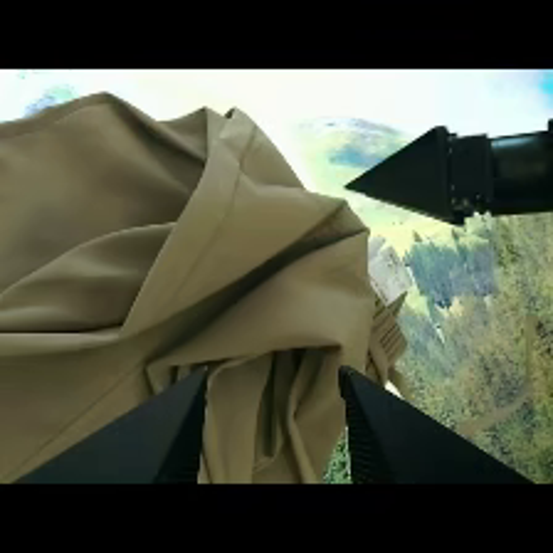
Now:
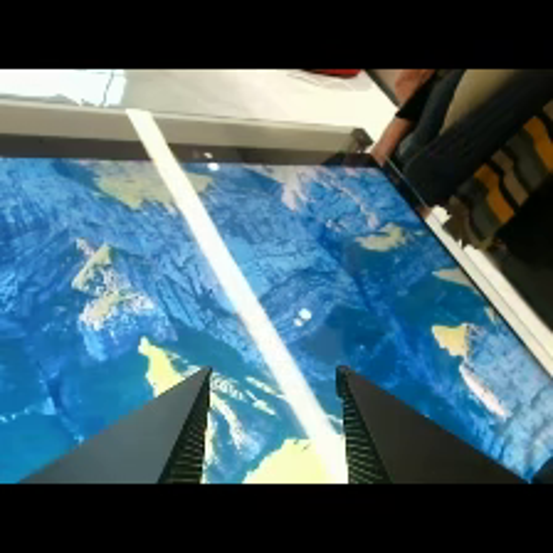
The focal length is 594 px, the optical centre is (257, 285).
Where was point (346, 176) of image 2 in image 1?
out of view
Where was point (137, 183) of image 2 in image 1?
out of view
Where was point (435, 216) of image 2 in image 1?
out of view
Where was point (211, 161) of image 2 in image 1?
out of view
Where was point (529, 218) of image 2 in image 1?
out of view
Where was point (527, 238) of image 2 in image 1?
out of view
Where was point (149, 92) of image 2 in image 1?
out of view
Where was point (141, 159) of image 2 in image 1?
out of view
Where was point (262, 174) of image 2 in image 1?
out of view
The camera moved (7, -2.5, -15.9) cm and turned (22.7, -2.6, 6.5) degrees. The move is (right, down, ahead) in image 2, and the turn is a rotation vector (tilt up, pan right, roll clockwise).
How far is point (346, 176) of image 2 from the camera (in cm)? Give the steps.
Same point in image 1: out of view, so can't triangulate
Estimated depth ≈ 106.3 cm
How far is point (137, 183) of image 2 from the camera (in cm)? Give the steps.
Same point in image 1: out of view, so can't triangulate
Estimated depth ≈ 81.4 cm
